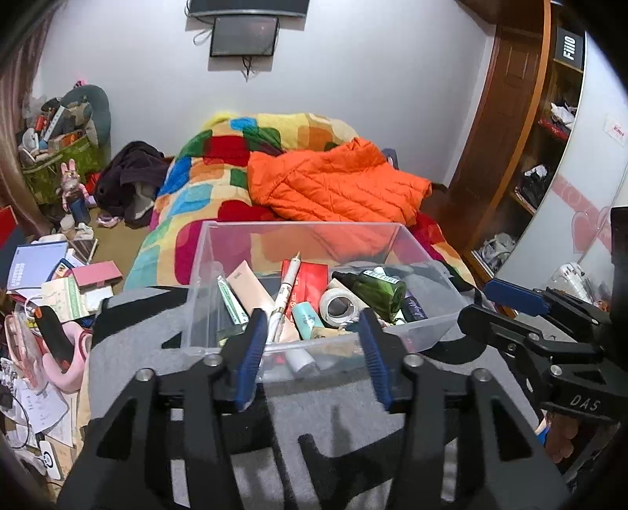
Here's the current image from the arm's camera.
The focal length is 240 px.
Operator: What depth does the camera see the spot at (369, 313) at (millimeters)?
Robot: About 111 millimeters
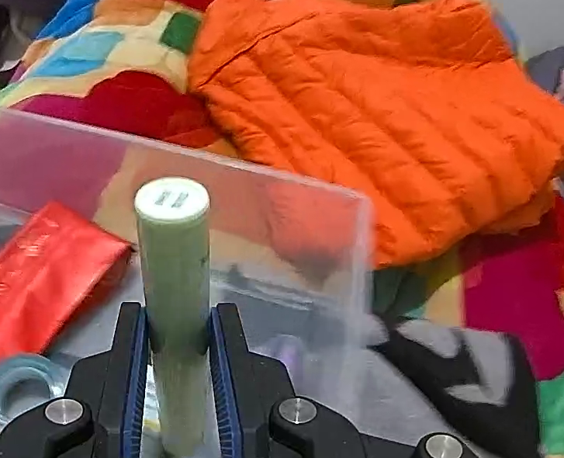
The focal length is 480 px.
Operator: What depth does the camera see the spot at (318, 329) at (millimeters)?
Robot: About 241 millimeters
